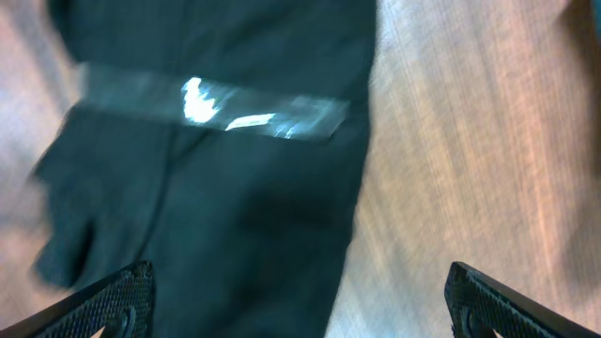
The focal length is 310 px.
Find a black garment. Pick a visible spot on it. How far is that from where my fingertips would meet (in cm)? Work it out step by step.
Where the fingertips would meet: pixel (299, 277), depth ≈ 9.5 cm
Black garment: pixel (223, 205), depth ≈ 16.1 cm
Ahead = object depth - fingertip depth = 16.1 - 9.5 = 6.6 cm
Right of the fingertips ≈ -4.0 cm
Down from the fingertips ≈ -1.5 cm
Straight-line distance = sqrt(ahead^2 + right^2 + down^2) = sqrt(6.6^2 + (-4.0)^2 + (-1.5)^2) = 7.9 cm
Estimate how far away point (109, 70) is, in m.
0.151
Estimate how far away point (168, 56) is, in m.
0.150
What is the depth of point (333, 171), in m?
0.157
